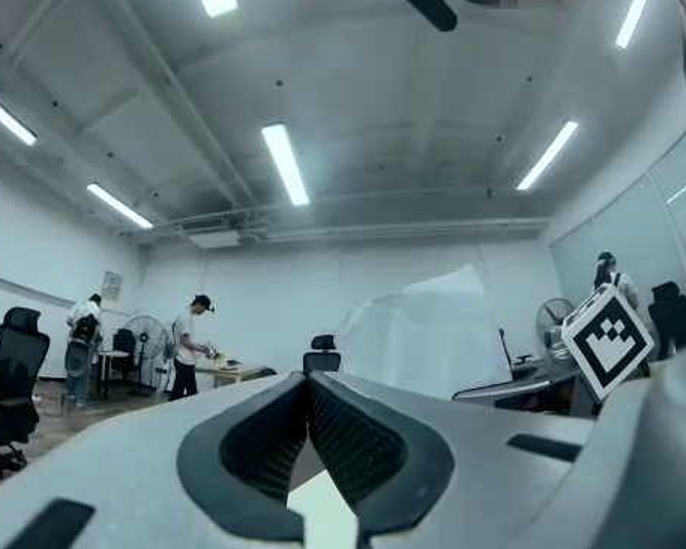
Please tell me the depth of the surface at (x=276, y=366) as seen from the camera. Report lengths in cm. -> 344.8 cm
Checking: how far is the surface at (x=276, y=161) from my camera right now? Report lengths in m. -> 2.068 m
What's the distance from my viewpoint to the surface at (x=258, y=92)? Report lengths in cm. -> 200.3 cm
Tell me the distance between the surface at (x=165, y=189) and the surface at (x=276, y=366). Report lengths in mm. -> 3577 mm
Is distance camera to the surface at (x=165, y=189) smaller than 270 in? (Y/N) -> Y
